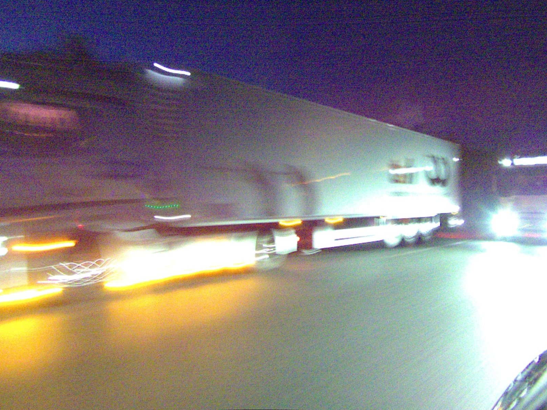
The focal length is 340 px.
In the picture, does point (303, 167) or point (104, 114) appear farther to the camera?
point (303, 167)

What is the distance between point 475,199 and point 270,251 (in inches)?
1915

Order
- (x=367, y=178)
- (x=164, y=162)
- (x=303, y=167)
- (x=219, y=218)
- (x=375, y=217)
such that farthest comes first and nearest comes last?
(x=375, y=217), (x=367, y=178), (x=303, y=167), (x=219, y=218), (x=164, y=162)

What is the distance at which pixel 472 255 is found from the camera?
9842 mm

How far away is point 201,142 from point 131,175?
1.47 m

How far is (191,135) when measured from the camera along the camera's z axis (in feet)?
21.6

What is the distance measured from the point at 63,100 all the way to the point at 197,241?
3116 millimetres

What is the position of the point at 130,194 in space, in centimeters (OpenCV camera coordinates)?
(-239, -17, 556)

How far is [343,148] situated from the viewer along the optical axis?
9.35 m

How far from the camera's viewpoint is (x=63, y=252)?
16.2 feet

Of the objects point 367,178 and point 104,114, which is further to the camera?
point 367,178

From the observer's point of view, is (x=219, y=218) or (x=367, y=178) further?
(x=367, y=178)

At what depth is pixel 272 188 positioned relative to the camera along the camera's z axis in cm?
757

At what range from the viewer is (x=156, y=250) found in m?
5.86

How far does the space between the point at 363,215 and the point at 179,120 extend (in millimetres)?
6081

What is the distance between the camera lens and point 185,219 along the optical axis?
659 centimetres

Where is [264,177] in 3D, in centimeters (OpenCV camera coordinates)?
(-20, -59, 746)

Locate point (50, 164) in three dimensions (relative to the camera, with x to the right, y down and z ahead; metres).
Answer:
(-3.28, -0.58, 4.86)

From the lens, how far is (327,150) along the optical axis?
8.91m

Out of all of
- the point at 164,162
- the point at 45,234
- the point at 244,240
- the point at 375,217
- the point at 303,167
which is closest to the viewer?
the point at 45,234

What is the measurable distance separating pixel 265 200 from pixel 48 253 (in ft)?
13.6

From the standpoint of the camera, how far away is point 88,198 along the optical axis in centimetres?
518

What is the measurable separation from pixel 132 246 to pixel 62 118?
8.20ft
